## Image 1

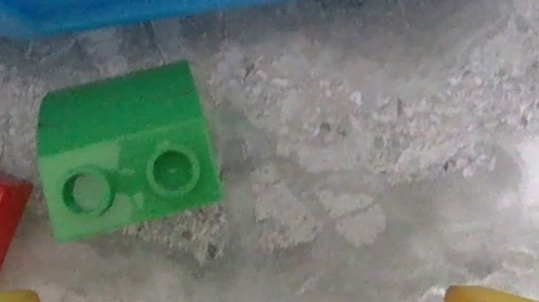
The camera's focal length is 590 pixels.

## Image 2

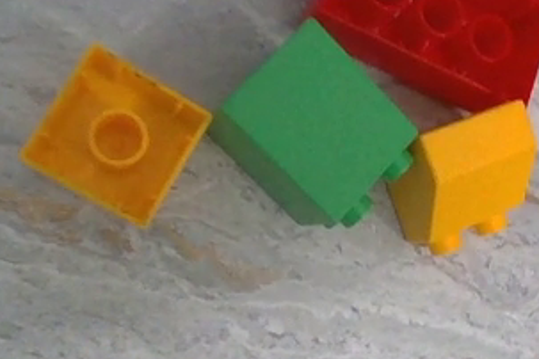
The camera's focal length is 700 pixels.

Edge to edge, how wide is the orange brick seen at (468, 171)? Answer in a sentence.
The real width of the orange brick seen at (468, 171) is roughly 1.6 in.
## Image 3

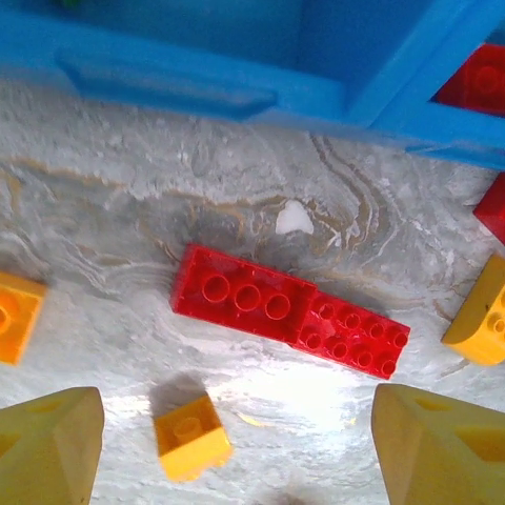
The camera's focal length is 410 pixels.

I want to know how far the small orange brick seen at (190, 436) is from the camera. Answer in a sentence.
The camera depth at the small orange brick seen at (190, 436) is 7.5 in.
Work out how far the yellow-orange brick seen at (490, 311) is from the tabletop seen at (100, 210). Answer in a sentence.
The distance of the yellow-orange brick seen at (490, 311) from the tabletop seen at (100, 210) is about 8.7 in.
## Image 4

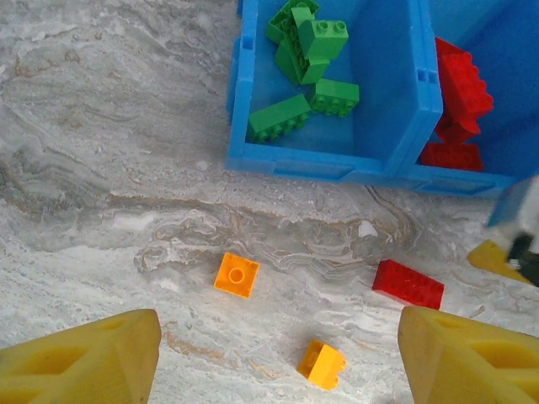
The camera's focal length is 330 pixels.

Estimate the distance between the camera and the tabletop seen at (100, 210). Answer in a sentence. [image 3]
The distance from the camera to the tabletop seen at (100, 210) is 7.5 in.
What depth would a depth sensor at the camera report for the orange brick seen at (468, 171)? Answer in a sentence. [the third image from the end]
Looking through the camera, the orange brick seen at (468, 171) is about 6.9 in away.
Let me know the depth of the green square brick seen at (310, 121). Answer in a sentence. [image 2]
From the lens, the green square brick seen at (310, 121) is about 6.4 in away.
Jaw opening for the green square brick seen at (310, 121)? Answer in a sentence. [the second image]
The real width of the green square brick seen at (310, 121) is roughly 1.5 in.
